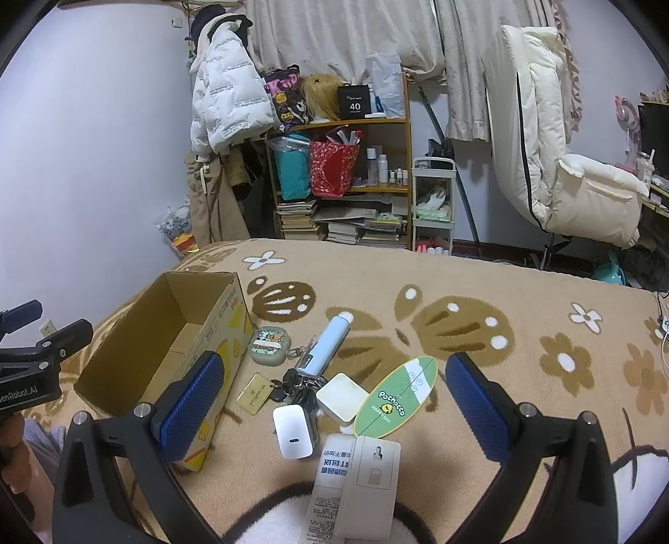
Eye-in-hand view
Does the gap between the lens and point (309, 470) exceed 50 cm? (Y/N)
N
